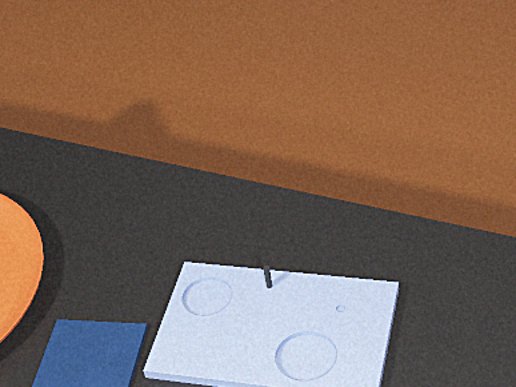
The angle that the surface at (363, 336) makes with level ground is 0°.
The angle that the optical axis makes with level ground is 43°.
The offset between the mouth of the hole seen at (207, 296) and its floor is 0.5 centimetres.
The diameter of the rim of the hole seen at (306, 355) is 5.4 centimetres.
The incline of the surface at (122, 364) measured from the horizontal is 0°.
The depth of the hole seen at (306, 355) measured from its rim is 0.6 centimetres.
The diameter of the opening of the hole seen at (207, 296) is 4.7 centimetres.
